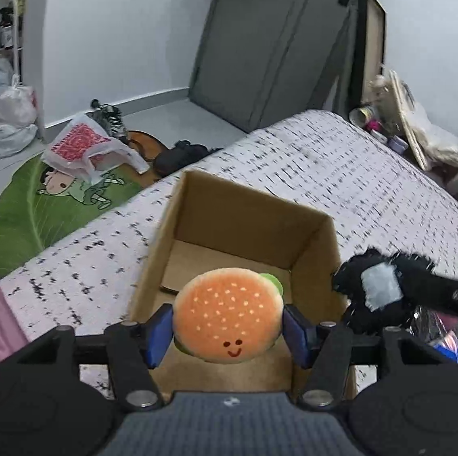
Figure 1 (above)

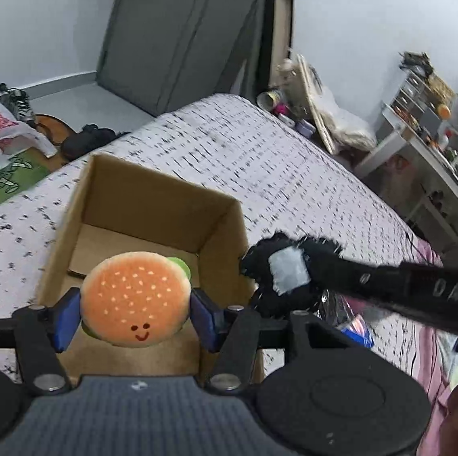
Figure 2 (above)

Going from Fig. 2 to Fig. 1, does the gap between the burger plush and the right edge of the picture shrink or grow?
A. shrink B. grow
A
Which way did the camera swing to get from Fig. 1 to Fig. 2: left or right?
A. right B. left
A
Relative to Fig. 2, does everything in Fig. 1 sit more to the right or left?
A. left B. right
B
